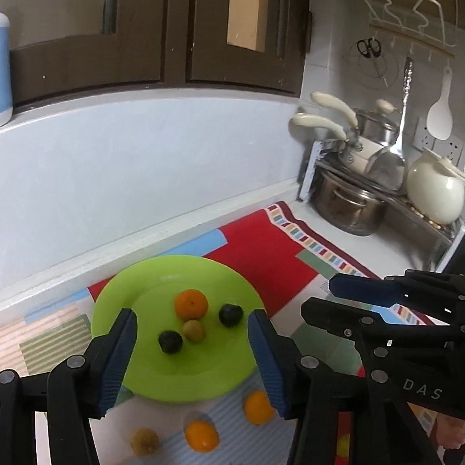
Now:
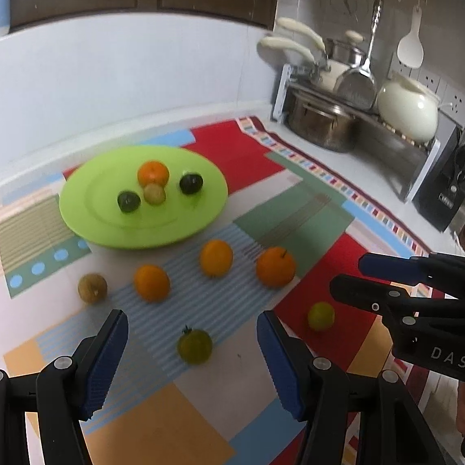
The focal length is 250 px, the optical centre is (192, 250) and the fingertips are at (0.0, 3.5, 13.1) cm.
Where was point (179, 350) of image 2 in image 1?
out of view
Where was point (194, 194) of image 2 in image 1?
[234, 327]
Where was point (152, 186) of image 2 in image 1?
[192, 322]
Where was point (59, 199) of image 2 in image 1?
[89, 322]
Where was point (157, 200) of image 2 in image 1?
[197, 337]
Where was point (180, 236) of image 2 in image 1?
[226, 385]
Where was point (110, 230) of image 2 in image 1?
[154, 377]
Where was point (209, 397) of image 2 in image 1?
out of view
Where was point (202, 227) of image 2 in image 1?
[247, 375]
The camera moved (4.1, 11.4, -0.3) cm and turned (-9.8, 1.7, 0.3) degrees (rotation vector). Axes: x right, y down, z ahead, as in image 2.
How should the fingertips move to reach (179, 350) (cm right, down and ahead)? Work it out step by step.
In image 1: out of view, so can't triangulate
Depth ~ 18.3 cm
Right of the camera ~ -1.0 cm
Down from the camera ~ 7.7 cm
Offset = (right, down, depth) - fingertips = (-1.0, 7.7, 18.3) - (0.0, 3.5, 13.1) = (-1.0, 4.2, 5.2) cm
Between the fingers? no
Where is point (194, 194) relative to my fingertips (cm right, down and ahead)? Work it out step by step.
In image 1: (234, 327)
Lens distortion: small
Without the rotation = (234, 327) rotated by (9.8, -1.7, -0.3) degrees = (225, 282)
Shift in y = 282 - 194 = 88 px
Pixels from centre = 282 - 250 = 32 px
Depth = (focal length * move down - pixels from centre * move ahead) / shift = (250 * 11.4 - 32 * (-0.3)) / 88 = (2850 - (-9.6)) / 88 = 2859.6 / 88 = 32.5 cm
Right of the camera = (x - centre x) * depth / focal length = (194 - 192) * 32.5 / 250 = 0.3 cm
Down from the camera = (y - centre y) * depth / focal length = (194 - 250) * 32.5 / 250 = -7.3 cm
Offset = (right, down, depth) - fingertips = (0.3, -7.3, 32.5) - (0.0, 3.5, 13.1) = (0.3, -10.8, 19.4) cm
Between the fingers? no
